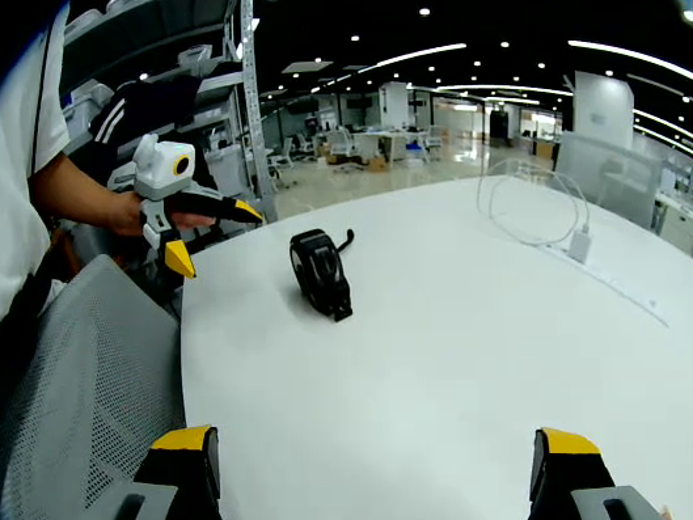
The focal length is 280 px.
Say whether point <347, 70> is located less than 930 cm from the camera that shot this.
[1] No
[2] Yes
2

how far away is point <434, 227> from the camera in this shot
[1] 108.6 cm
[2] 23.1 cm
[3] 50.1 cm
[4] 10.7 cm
3

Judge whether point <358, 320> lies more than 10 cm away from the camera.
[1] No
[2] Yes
2

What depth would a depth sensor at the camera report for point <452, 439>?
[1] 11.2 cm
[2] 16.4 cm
2

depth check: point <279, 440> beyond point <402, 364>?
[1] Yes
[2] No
2

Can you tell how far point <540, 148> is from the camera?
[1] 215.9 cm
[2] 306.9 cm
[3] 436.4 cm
3

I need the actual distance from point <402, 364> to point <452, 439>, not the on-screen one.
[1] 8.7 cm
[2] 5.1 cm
1

